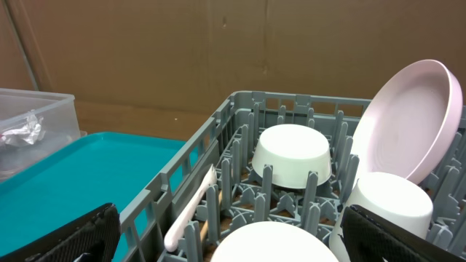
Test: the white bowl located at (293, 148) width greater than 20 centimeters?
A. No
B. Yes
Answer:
A
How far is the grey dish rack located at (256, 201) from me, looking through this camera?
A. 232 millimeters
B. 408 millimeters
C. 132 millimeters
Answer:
A
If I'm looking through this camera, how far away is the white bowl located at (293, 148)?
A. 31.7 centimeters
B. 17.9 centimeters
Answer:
A
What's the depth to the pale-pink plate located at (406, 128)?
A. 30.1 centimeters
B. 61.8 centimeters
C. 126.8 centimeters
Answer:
A
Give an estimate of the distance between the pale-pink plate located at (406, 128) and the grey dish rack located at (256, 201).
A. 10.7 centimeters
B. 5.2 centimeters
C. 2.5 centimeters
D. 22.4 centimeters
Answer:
D
